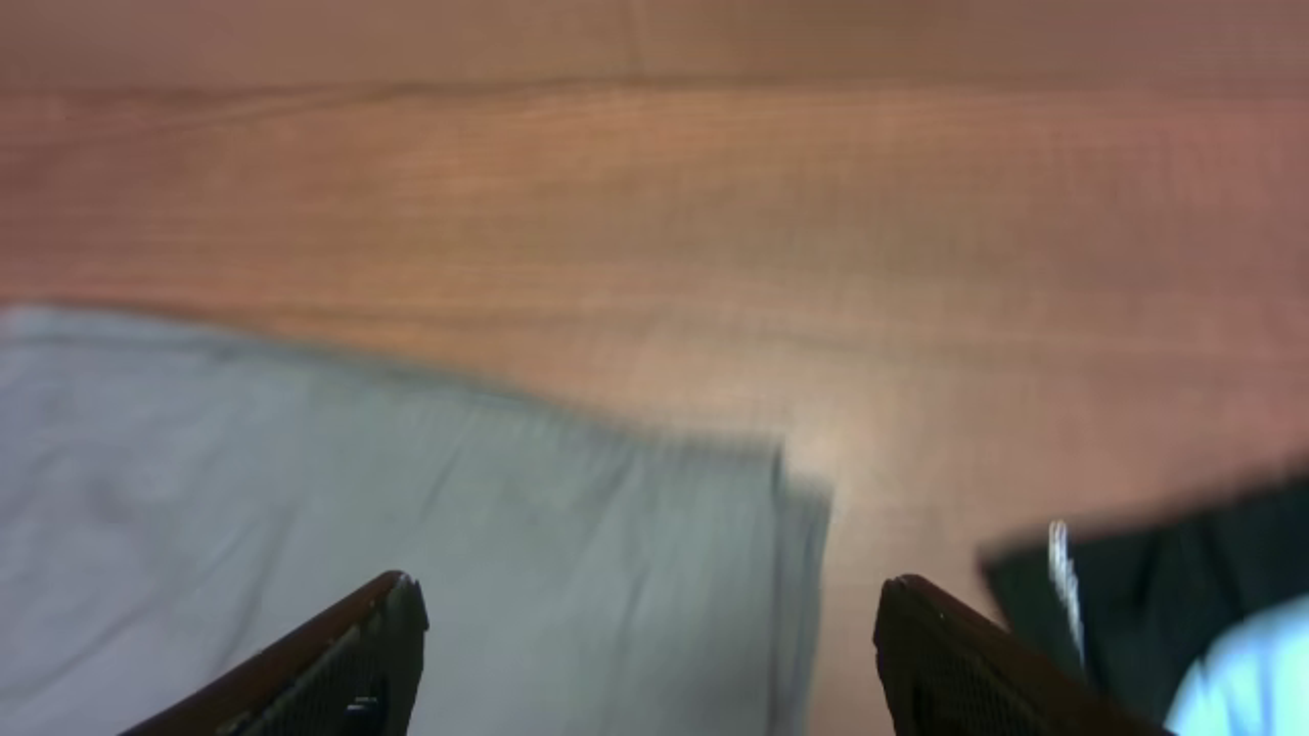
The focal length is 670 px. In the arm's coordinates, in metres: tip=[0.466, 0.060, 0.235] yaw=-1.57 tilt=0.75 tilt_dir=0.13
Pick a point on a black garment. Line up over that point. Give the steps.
Black garment: pixel (1166, 595)
Where the gripper would land: (708, 587)
Gap right in the picture: about 0.197 m
Gap up in the picture: about -0.002 m
Picture right, in the arm's axes = (cos(yaw), sin(yaw)) = (cos(-1.57), sin(-1.57)) = (0.001, -1.000)
Picture up, in the arm's axes = (-sin(yaw), cos(yaw)) = (1.000, 0.001)
Move = gap right * picture right + gap up * picture up = 0.197 * (0.001, -1.000) + (-0.002) * (1.000, 0.001) = (-0.002, -0.197) m
New position = tip + move = (0.466, 0.060) + (-0.002, -0.197) = (0.464, -0.137) m
Length of the move = sqrt((-0.002)^2 + (-0.197)^2) = 0.197 m
Lined up before moving (within 0.02 m)? 0.197 >= 0.02, so no
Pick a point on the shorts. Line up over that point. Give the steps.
Shorts: pixel (412, 534)
Where the gripper would land: (708, 587)
Gap right in the picture: about -0.157 m
Gap up in the picture: about 0.024 m
Picture right, in the arm's axes = (cos(yaw), sin(yaw)) = (cos(-1.57), sin(-1.57)) = (0.001, -1.000)
Picture up, in the arm's axes = (-sin(yaw), cos(yaw)) = (1.000, 0.001)
Move = gap right * picture right + gap up * picture up = -0.157 * (0.001, -1.000) + 0.024 * (1.000, 0.001) = (0.024, 0.157) m
New position = tip + move = (0.466, 0.060) + (0.024, 0.157) = (0.490, 0.217) m
Length of the move = sqrt(0.024^2 + 0.157^2) = 0.159 m
Lined up before moving (within 0.02 m)? 0.159 >= 0.02, so no
